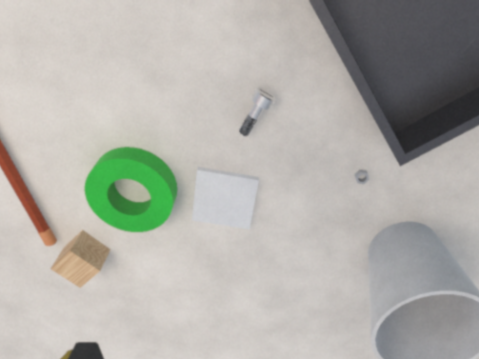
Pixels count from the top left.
Operator: Tell me the along-axis distance from the gripper's tips to the pencil located at <12, 175>.
Robot: Close to 0.21 meters.
Operator: How much more forward travel do the fingers need to be level with the tile located at <224, 197>?
Robot: Something like 0.22 meters.
Operator: How far forward until the jaws are level with the cup located at <428, 320>?
Robot: I'd say 0.18 meters.
Operator: How far the fingers are from the nut located at <364, 179>?
Robot: Close to 0.25 meters.
Operator: So how far away from us is the bolt located at <256, 109> in this picture?
Robot: Maybe 0.30 meters.
Operator: The distance from the gripper fingertips to the block located at <81, 259> is what?
Robot: 0.29 meters from the fingertips.
